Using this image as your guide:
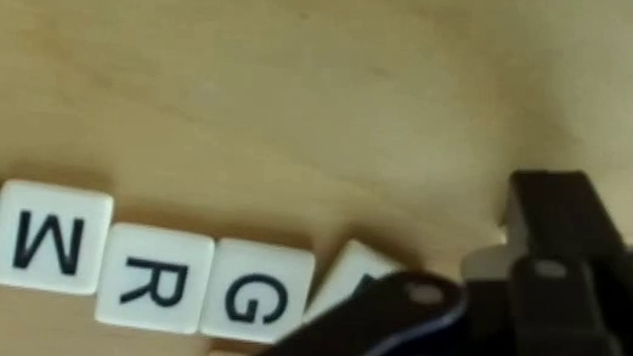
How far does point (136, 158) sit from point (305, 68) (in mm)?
34

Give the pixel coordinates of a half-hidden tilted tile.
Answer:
(345, 271)

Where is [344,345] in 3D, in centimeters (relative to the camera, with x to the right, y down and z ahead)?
(0.4, 2.0, 11.0)

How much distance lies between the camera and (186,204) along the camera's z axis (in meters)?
0.166

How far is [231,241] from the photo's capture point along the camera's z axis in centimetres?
16.7

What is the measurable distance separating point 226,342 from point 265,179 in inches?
1.33

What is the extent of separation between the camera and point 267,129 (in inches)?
6.40

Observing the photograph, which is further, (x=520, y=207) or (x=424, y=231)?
(x=424, y=231)

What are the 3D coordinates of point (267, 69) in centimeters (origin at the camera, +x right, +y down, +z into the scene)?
(-0.8, -1.9, 15.9)

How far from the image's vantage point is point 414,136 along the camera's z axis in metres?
0.166

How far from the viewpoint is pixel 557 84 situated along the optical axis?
0.542 feet

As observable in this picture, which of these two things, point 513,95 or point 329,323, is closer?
point 329,323

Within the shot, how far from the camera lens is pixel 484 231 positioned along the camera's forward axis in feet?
0.571

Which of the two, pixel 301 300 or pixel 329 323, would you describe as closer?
pixel 329 323

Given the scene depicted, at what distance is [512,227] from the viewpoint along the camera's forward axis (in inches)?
6.13

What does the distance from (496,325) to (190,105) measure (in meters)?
0.068

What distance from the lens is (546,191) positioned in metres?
0.155
